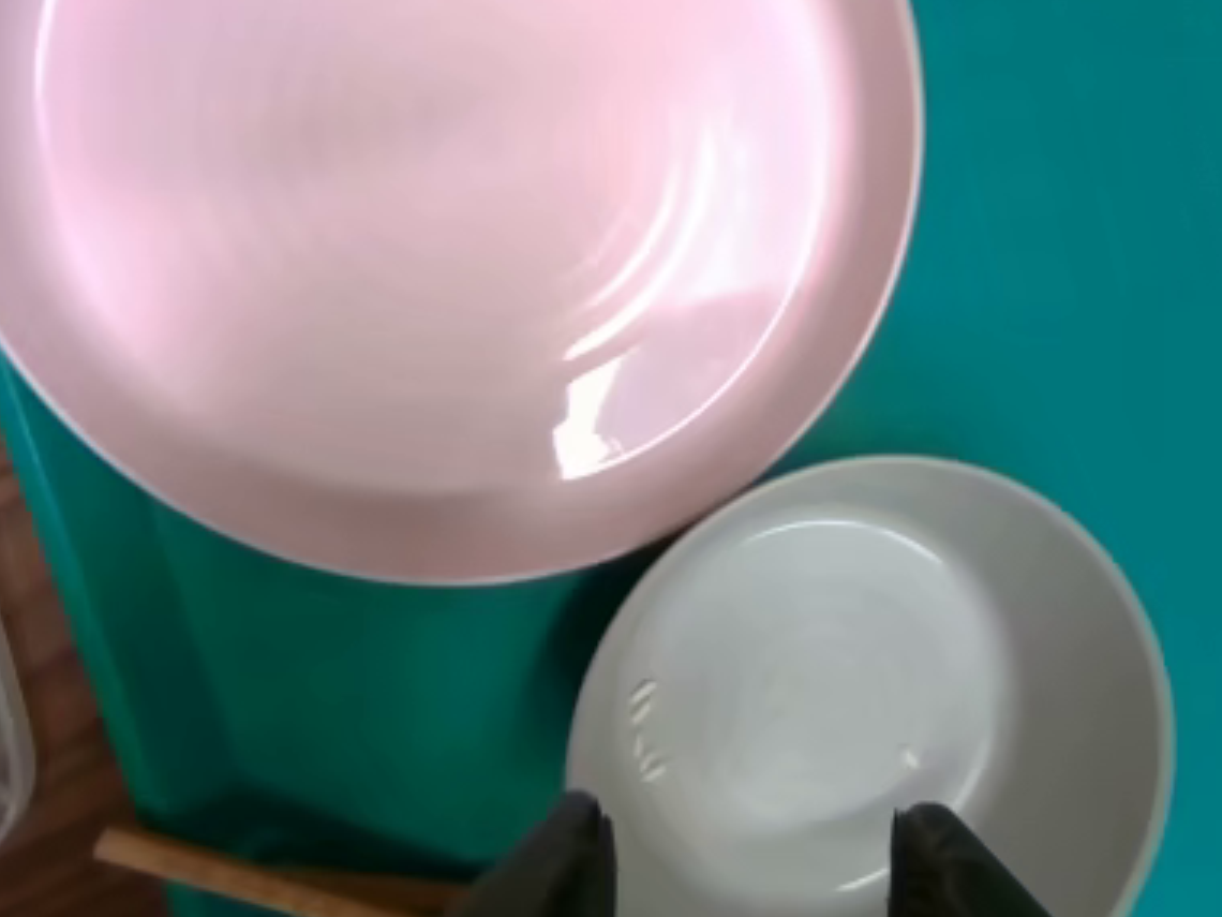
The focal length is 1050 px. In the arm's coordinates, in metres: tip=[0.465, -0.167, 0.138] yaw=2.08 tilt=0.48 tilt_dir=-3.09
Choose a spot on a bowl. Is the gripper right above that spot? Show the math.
Bowl: pixel (419, 172)
Where the gripper would land: (618, 621)
Gap right in the picture ≈ -0.041 m
Gap up in the picture ≈ 0.091 m
Picture right, in the arm's axes = (cos(yaw), sin(yaw)) = (cos(2.08), sin(2.08)) = (-0.487, 0.873)
Picture up, in the arm's axes = (-sin(yaw), cos(yaw)) = (-0.873, -0.487)
Move = gap right × picture right + gap up × picture up = -0.041 × (-0.487, 0.873) + 0.091 × (-0.873, -0.487) = (-0.059, -0.080) m
New position = tip + move = (0.465, -0.167) + (-0.059, -0.080) = (0.406, -0.247) m
Length of the move = √((-0.059)² + (-0.080)²) = 0.099 m
Lined up (within 0.02 m)? 0.099 ≥ 0.02, so no
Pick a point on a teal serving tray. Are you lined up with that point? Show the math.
Teal serving tray: pixel (1143, 349)
Where the gripper would land: (618, 621)
Gap right in the picture ≈ 0.130 m
Gap up in the picture ≈ 0.061 m
Picture right, in the arm's axes = (cos(yaw), sin(yaw)) = (cos(2.08), sin(2.08)) = (-0.487, 0.873)
Picture up, in the arm's axes = (-sin(yaw), cos(yaw)) = (-0.873, -0.487)
Move = gap right × picture right + gap up × picture up = 0.130 × (-0.487, 0.873) + 0.061 × (-0.873, -0.487) = (-0.117, 0.084) m
New position = tip + move = (0.465, -0.167) + (-0.117, 0.084) = (0.348, -0.083) m
Length of the move = √((-0.117)² + 0.084²) = 0.144 m
Lined up (within 0.02 m)? 0.144 ≥ 0.02, so no
